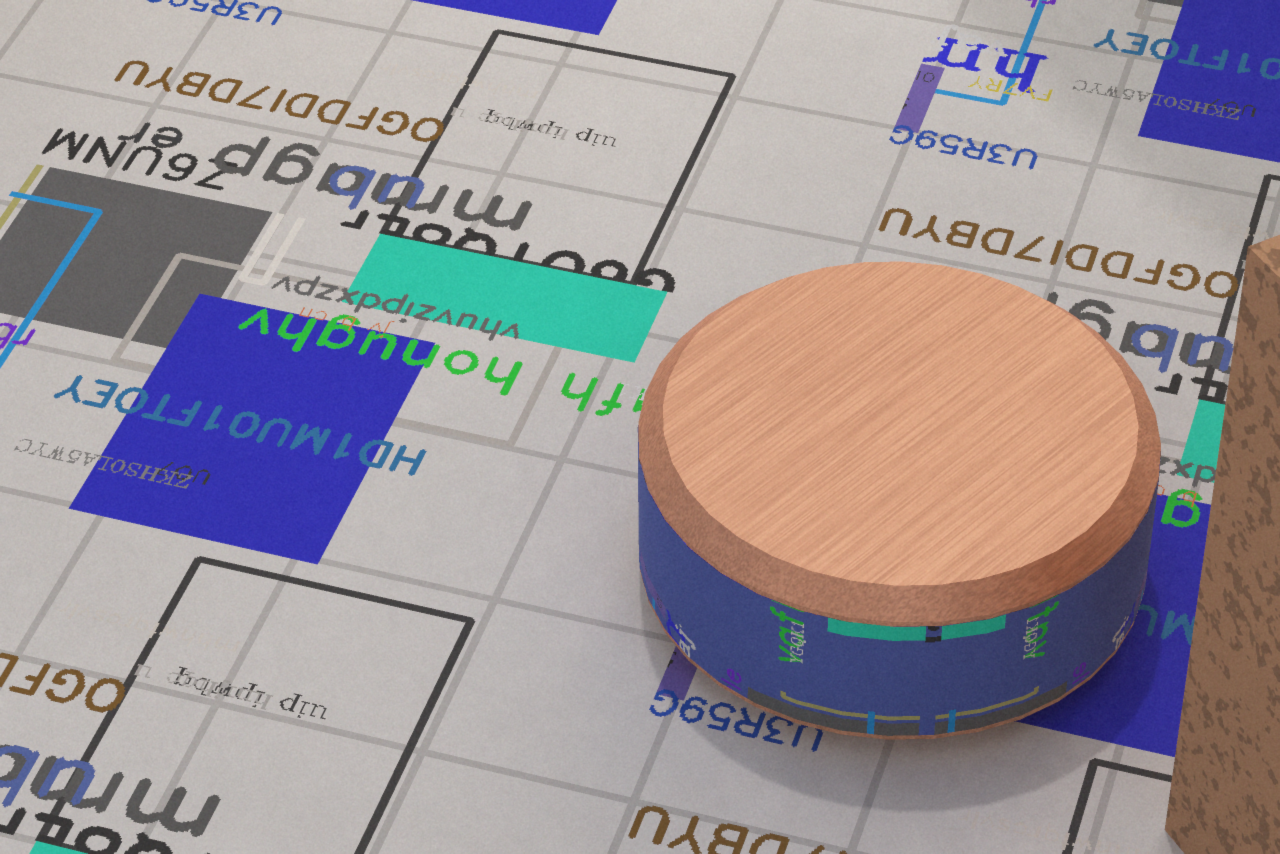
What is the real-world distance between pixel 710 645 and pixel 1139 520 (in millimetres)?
71

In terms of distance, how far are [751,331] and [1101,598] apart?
7.5 cm

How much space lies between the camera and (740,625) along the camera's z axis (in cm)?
57.7

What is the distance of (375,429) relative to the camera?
64.1 centimetres

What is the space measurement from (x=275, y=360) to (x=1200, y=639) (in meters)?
0.192

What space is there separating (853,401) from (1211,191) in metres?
0.125

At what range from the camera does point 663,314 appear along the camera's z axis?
2.174 feet

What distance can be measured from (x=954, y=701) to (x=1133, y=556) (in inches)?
1.48

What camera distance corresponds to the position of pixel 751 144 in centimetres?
69.8

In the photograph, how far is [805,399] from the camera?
1.950 feet

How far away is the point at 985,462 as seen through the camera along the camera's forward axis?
0.583 meters

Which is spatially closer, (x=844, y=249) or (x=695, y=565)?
(x=695, y=565)

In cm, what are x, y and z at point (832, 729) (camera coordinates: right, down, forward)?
(3.1, 4.8, 58.2)

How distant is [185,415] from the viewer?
0.644 m

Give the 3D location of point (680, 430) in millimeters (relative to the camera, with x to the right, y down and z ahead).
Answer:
(7, 1, 589)

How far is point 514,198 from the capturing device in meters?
0.687

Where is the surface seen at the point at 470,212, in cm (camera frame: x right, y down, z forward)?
(-3.2, -4.0, 68.4)

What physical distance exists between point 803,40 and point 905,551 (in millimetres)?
181

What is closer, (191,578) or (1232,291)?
(191,578)

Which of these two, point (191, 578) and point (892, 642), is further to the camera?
point (191, 578)

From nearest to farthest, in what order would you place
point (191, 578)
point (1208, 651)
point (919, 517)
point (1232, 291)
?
point (1208, 651)
point (919, 517)
point (191, 578)
point (1232, 291)

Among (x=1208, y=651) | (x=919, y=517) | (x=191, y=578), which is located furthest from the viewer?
(x=191, y=578)

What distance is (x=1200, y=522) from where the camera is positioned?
2.044 feet
